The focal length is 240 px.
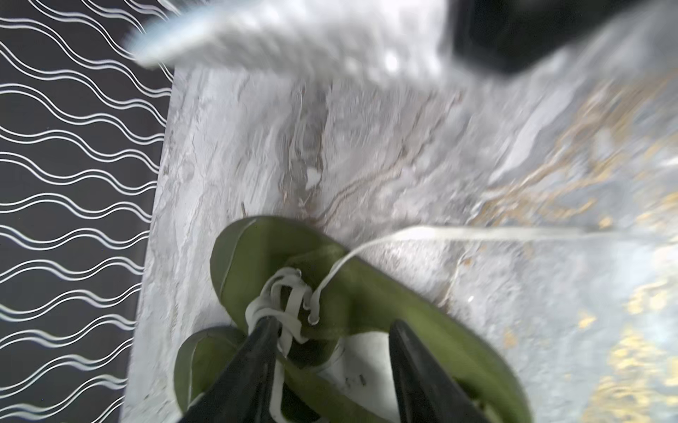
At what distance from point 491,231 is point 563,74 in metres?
0.10

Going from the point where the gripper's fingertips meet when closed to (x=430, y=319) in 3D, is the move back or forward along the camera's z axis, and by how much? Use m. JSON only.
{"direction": "forward", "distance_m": 0.056}

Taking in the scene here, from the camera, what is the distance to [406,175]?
18.9 cm

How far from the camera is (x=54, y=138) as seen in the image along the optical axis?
31.2cm

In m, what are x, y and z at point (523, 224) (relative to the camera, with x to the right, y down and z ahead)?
(0.119, 0.014, 0.149)

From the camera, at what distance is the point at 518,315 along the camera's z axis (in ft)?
0.47

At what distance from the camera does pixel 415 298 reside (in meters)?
0.16

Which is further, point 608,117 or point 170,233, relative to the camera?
point 170,233

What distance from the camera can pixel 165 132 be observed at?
387 millimetres

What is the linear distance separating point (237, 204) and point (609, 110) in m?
0.31

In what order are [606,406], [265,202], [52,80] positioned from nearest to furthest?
1. [606,406]
2. [265,202]
3. [52,80]

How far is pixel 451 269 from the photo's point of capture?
0.539 ft

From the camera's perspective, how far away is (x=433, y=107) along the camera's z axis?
18.6cm

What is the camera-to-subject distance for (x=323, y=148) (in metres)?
0.23

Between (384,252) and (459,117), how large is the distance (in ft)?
0.36

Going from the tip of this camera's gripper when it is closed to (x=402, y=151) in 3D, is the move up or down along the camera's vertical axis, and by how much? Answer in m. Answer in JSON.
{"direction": "up", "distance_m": 0.088}

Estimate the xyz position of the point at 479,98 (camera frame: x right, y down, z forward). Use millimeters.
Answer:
(104, -69, 170)

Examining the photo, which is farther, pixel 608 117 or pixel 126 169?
pixel 126 169

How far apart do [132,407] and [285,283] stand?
0.37 m

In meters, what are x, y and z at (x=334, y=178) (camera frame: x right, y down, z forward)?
(0.000, -0.020, 0.220)

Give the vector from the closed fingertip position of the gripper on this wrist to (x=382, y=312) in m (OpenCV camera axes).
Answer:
(0.034, 0.022, 0.068)

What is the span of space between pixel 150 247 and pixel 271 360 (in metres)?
0.37

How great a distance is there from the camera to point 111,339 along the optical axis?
13.67 inches

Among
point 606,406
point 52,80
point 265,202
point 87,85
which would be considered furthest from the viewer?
point 87,85

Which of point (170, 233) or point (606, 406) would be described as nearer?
point (606, 406)

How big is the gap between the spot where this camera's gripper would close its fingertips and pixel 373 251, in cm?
10.3

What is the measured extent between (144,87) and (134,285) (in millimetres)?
298
